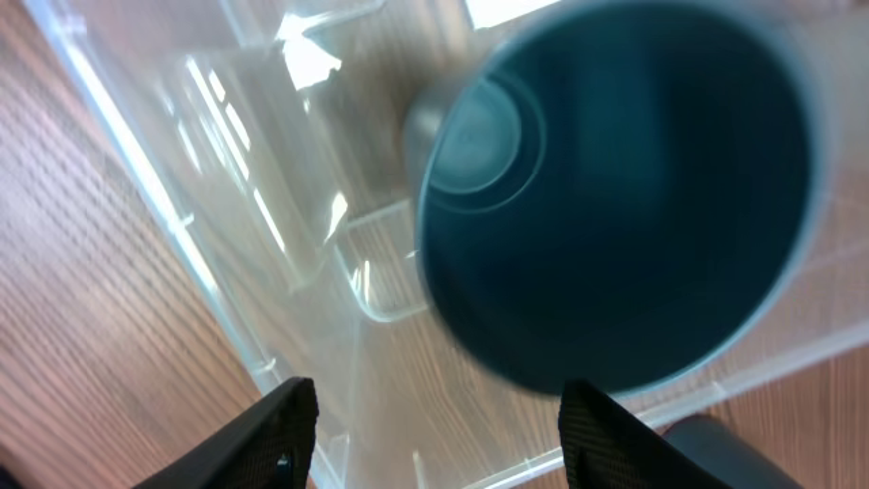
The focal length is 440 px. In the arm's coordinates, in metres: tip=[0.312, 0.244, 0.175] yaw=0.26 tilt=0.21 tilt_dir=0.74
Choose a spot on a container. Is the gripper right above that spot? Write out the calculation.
Container: pixel (249, 94)
Going straight down, the gripper lands at: (375, 204)
Offset right in the image: about -0.065 m
Offset up in the image: about 0.063 m
Image right, in the arm's axes = (cos(yaw), sin(yaw)) = (cos(0.26), sin(0.26)) = (0.966, 0.257)
Image up, in the arm's axes = (-sin(yaw), cos(yaw)) = (-0.257, 0.966)
Move = offset right * image right + offset up * image up = -0.065 * (0.966, 0.257) + 0.063 * (-0.257, 0.966) = (-0.079, 0.044) m
Goal = tip + move = (0.312, 0.244) + (-0.079, 0.044) = (0.233, 0.288) m
Distance to move = sqrt((-0.079)^2 + 0.044^2) = 0.090 m
Lined up (within 0.02 m)? 0.090 >= 0.02, so no
